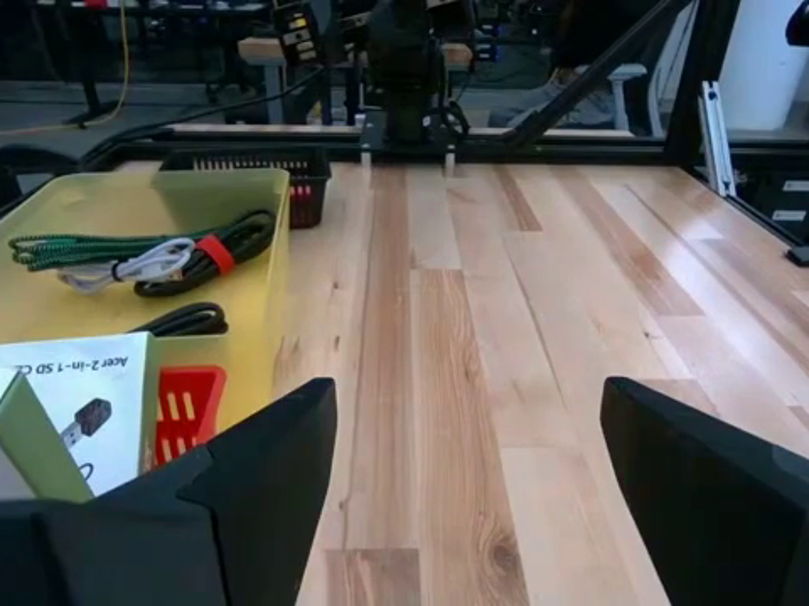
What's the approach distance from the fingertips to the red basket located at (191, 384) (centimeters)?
~12.0 centimeters

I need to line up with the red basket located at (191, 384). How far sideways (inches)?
4.5 inches left

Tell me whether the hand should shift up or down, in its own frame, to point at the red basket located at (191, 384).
down

